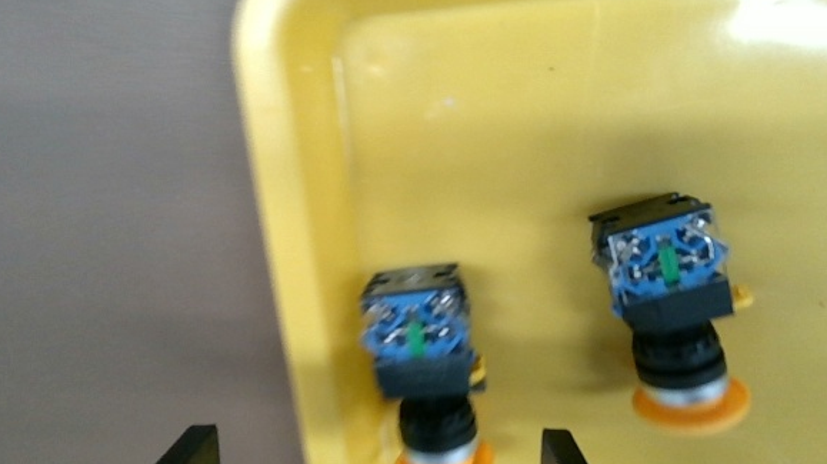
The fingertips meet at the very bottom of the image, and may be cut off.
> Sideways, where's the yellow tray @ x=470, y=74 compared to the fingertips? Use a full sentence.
The TCP must translate sideways to align with the yellow tray @ x=470, y=74, by 2.8 cm to the right.
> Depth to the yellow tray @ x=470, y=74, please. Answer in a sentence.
The distance between the camera and the yellow tray @ x=470, y=74 comes out to 19.2 cm.
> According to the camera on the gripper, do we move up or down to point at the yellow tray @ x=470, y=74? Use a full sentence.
From the wrist cam's viewpoint, getting the tool on the yellow tray @ x=470, y=74 means going up.
